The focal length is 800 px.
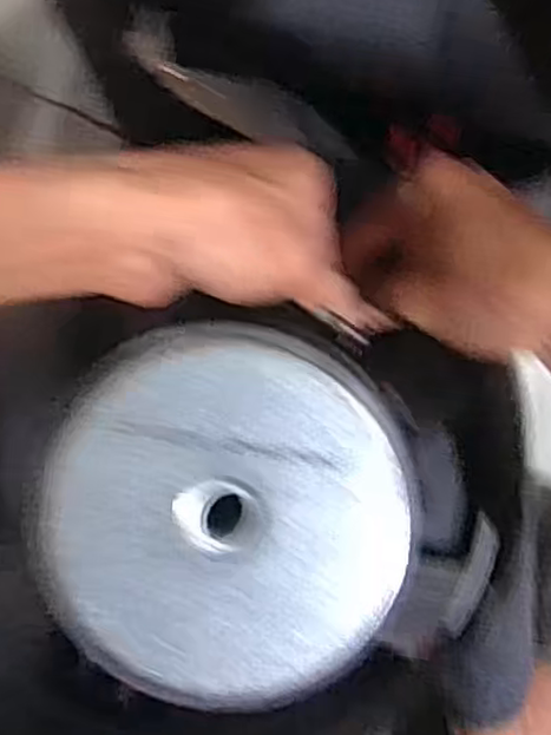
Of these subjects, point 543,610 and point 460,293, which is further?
point 543,610

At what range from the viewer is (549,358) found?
1.018 ft

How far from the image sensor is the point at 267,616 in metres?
0.30

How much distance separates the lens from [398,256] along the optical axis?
13.23 inches

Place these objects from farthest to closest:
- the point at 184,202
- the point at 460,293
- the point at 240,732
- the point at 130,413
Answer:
the point at 240,732
the point at 460,293
the point at 130,413
the point at 184,202

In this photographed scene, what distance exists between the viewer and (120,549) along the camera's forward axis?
28.8 centimetres

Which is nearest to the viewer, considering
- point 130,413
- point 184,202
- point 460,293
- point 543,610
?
point 184,202

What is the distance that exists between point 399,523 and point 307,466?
0.04 m

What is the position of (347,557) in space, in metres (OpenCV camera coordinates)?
(0.026, 0.069, 0.294)

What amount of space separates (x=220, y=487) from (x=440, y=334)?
110 millimetres

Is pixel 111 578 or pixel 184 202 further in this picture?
pixel 111 578

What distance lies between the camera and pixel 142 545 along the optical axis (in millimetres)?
290

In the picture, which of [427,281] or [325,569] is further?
[427,281]

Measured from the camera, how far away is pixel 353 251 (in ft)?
1.15

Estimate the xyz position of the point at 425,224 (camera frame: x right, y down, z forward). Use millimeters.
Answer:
(61, -58, 324)

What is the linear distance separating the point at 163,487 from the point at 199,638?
56 mm

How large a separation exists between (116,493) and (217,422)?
0.04m

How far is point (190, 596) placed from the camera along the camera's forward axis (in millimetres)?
294

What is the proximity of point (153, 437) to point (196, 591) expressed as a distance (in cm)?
5.9

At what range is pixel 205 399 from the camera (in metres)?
0.29

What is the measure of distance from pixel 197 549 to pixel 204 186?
13.0 centimetres

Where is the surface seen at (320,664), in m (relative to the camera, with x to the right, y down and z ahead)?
(0.016, 0.108, 0.296)

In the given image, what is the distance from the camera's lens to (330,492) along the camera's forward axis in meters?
0.29
